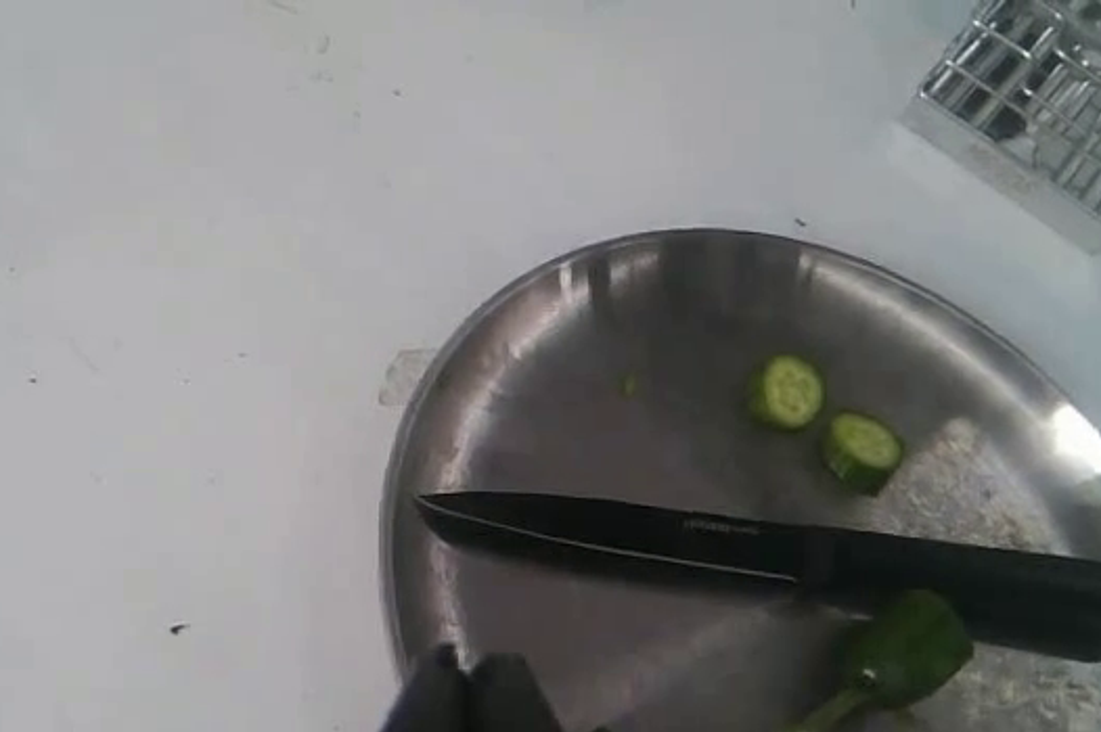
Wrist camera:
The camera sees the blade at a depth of 0.298 m.
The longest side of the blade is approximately 0.110 m.
